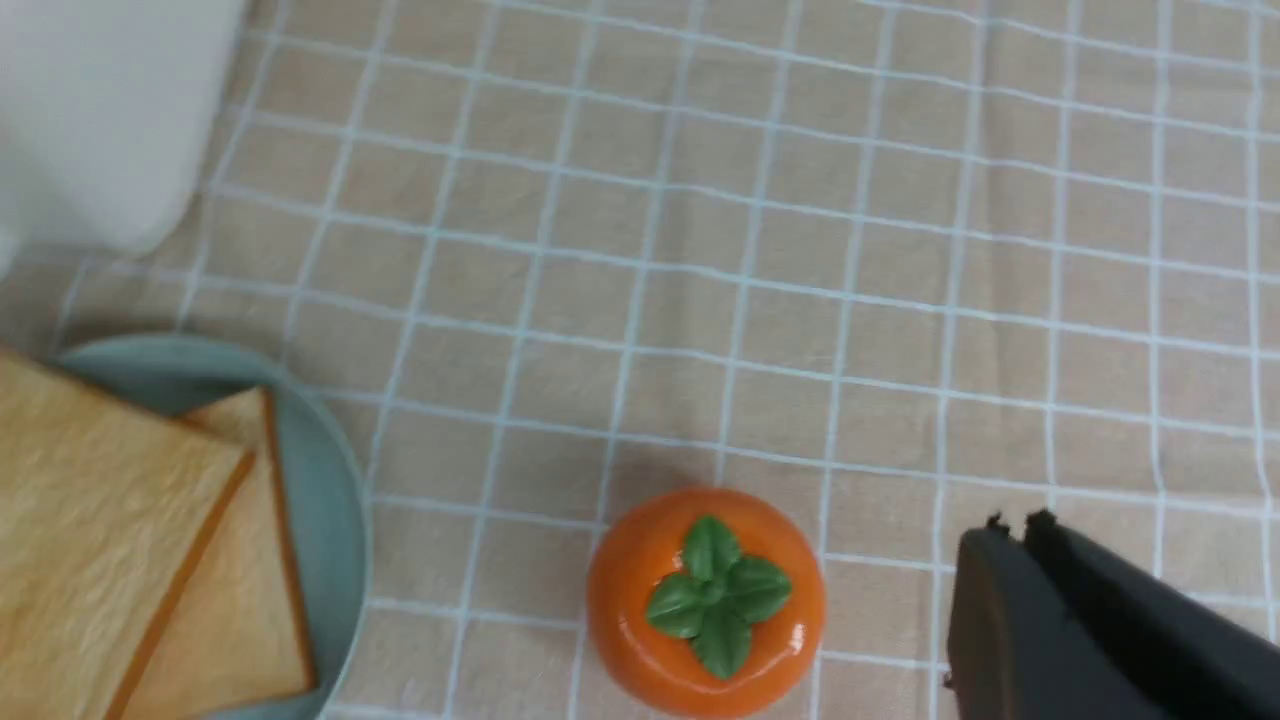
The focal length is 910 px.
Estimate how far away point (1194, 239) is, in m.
0.427
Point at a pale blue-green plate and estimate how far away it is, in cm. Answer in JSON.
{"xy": [171, 373], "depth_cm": 37.5}
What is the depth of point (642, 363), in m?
0.396
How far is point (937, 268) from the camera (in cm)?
41.6
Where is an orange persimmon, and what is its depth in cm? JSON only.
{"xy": [655, 668], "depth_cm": 31.0}
